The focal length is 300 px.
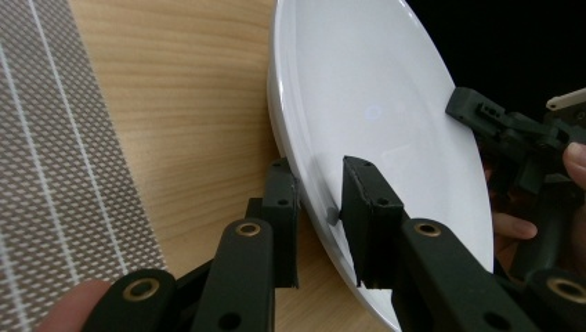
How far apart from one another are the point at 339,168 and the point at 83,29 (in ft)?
0.407

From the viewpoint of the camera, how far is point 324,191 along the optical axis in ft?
0.325

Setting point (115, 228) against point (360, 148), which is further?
point (360, 148)

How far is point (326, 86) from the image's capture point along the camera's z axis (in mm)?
164

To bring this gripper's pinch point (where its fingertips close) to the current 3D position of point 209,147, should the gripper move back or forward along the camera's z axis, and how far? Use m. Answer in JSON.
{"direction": "forward", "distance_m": 0.028}

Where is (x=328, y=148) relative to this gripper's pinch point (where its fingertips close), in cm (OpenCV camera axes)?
(0.7, -1.6, 3.2)

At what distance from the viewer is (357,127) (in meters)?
0.176

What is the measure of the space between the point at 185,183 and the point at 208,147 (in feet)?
0.074

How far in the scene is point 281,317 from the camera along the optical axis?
0.131 metres

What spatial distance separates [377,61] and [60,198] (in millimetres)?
185

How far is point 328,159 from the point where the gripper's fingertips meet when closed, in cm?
2.7

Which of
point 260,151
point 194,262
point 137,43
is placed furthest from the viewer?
point 260,151

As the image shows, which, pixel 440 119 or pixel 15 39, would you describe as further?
pixel 440 119

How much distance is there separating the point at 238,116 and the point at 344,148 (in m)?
0.060

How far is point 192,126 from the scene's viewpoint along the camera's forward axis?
140 millimetres

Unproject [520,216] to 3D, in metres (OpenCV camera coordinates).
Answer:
(0.190, 0.042, 0.249)

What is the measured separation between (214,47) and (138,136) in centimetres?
7.7

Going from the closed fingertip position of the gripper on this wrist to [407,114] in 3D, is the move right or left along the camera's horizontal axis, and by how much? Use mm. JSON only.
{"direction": "right", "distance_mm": 70}

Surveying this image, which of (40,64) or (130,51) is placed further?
(130,51)

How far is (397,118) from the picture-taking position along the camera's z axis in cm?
20.4

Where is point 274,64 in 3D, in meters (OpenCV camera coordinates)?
(-0.006, -0.034, 0.100)

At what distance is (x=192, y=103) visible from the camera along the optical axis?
145mm

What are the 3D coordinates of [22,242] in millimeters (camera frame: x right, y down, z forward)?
(-77, 22, 85)

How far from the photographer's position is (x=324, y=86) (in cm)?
16.2

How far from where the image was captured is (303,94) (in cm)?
13.6

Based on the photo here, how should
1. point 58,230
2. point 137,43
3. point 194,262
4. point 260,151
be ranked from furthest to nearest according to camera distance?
point 260,151 → point 137,43 → point 194,262 → point 58,230

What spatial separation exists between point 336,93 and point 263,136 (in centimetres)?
4.8
